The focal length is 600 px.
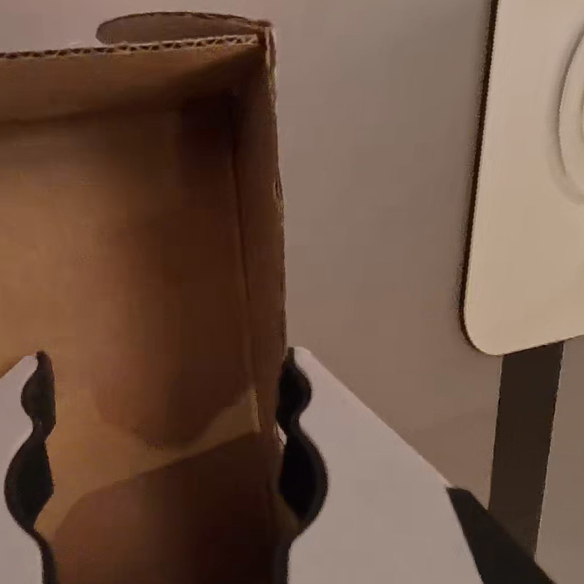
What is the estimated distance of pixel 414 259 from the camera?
0.963ft

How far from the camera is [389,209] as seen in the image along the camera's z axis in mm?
280

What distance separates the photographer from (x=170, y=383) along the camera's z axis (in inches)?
6.41

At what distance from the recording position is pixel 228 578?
146 mm

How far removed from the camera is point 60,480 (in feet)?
0.441

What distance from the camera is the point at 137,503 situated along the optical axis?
0.452 feet

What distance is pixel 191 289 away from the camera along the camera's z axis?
0.536 feet
